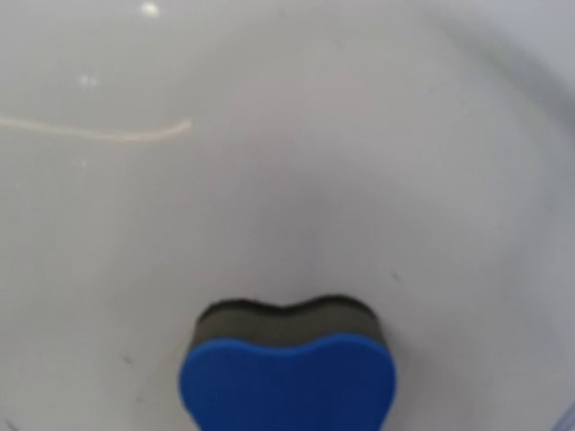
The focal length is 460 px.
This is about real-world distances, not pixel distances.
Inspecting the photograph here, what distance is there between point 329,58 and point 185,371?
0.06 meters

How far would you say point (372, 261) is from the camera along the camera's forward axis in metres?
0.09

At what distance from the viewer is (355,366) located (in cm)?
7.8

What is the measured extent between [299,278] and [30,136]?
0.06 meters

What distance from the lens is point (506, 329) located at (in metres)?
0.09

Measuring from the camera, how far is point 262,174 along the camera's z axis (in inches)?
3.47

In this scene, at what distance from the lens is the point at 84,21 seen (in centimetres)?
7.4

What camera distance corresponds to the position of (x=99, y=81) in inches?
3.21

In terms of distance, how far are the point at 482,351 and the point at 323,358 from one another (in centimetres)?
4.0

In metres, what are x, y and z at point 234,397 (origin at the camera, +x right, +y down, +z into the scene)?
(-0.009, 0.033, 0.079)

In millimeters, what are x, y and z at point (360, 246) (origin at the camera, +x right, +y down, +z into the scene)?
(15, 6, 91)

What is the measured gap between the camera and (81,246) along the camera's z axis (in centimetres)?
8.8

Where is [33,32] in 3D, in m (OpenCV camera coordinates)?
(-0.045, -0.033, 0.073)

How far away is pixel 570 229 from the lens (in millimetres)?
88

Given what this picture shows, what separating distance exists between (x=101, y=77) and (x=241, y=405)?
0.217 feet

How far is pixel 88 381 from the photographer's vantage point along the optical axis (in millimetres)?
89

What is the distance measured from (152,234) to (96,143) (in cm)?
2.1

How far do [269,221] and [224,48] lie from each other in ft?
0.11
